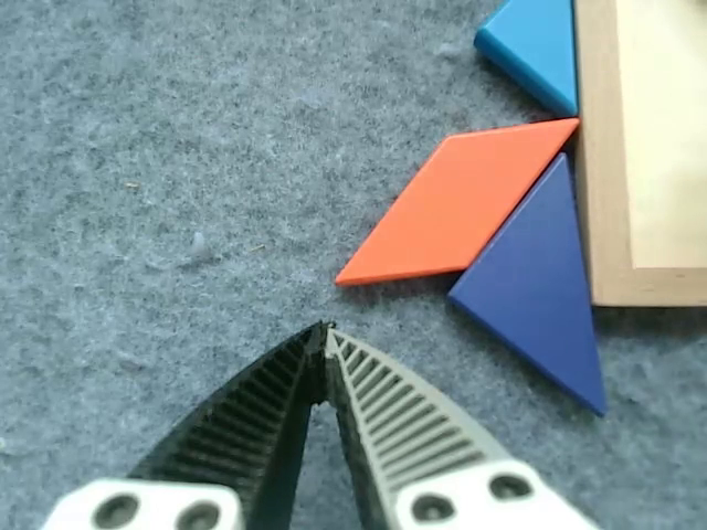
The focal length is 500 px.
How far would I have to move to get from the point at [352, 350] to the grey worktop at [166, 166] in a straight line? Give it in cm. Roughly is fine.
=> Around 8 centimetres.
How far would I have to move to get from the point at [46, 294] to the point at [537, 370] in a straight line? Give it in cm. Roughly is fine.
=> Around 14 centimetres.
How far would I have to move to get from the point at [217, 472] to the orange parallelogram at [458, 205] in a straight line? Give it in cm. Roughly is fine.
=> Around 8 centimetres.
How far would I have to move to get from the point at [639, 438] to the point at [483, 107] in a straight line? Give it in cm. Roughly is fine.
=> Around 9 centimetres.
I'd like the distance from the camera to the grey worktop at [166, 166]. Give it in cm. Roughly is fine.
=> Around 15 centimetres.
Is the point at [639, 438] more than 20 centimetres from where the picture was taken?
=> No.
